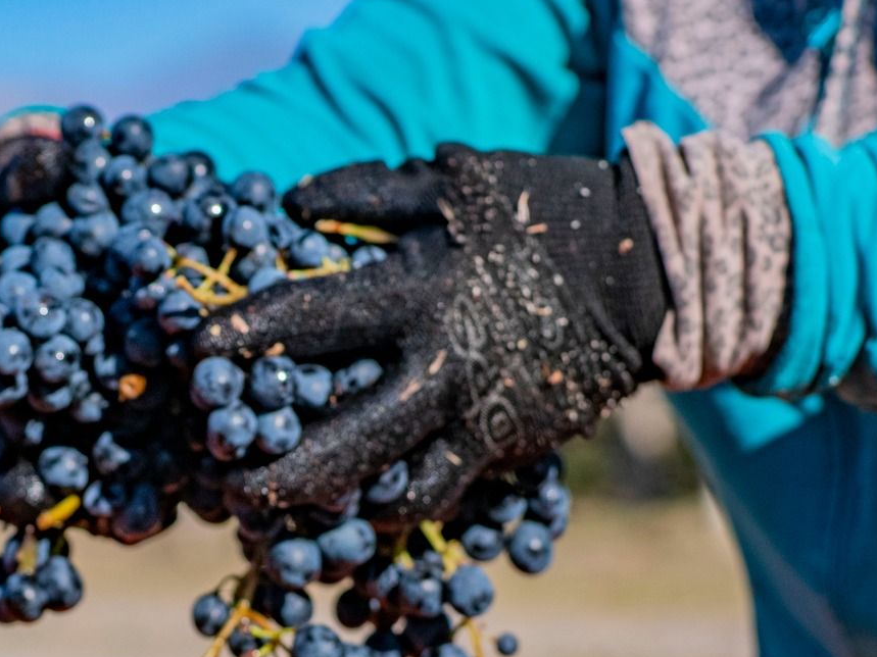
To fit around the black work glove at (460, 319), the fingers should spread 0.11 m.
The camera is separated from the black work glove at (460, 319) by 1.04 m.
